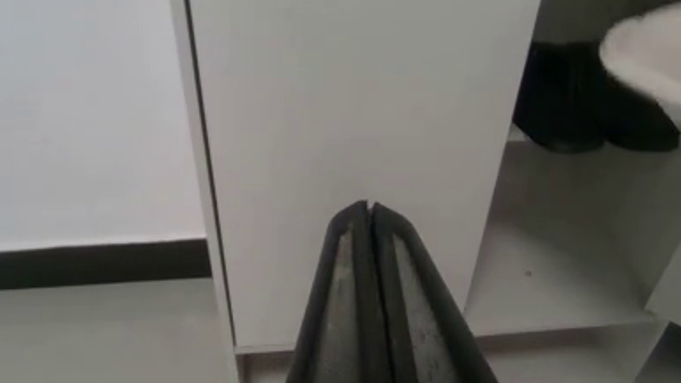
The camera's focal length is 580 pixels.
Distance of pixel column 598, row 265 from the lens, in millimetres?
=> 658
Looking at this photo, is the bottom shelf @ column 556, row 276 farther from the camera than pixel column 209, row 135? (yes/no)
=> Yes
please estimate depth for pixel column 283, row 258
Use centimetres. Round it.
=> 47
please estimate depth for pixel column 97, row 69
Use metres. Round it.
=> 0.62
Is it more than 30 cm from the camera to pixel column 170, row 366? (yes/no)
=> Yes
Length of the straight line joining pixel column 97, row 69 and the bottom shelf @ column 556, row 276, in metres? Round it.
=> 0.54
